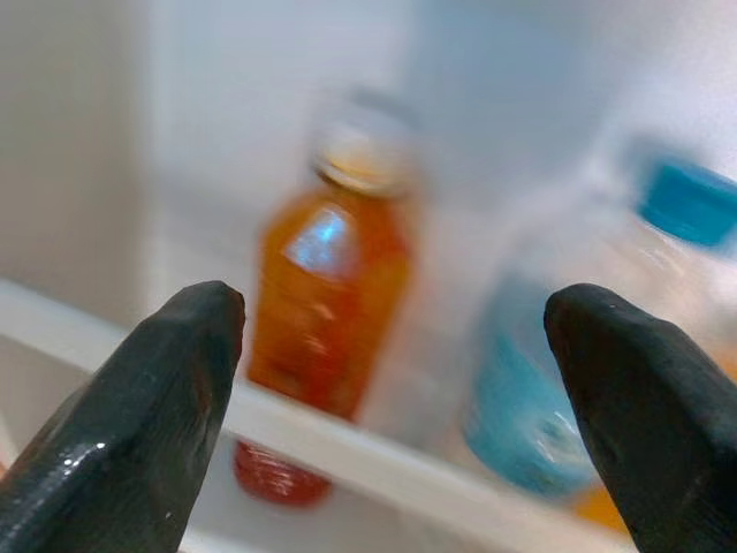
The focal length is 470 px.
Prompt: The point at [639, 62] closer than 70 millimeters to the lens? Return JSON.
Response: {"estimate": false}

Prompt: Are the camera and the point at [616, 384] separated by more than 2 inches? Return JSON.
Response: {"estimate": true}

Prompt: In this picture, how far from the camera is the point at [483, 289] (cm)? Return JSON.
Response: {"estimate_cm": 22.1}

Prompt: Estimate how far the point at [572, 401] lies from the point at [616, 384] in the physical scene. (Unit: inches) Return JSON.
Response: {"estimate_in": 0.7}

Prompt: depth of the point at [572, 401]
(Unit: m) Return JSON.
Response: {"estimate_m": 0.092}

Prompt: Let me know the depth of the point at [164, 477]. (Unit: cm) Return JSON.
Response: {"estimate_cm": 6.2}

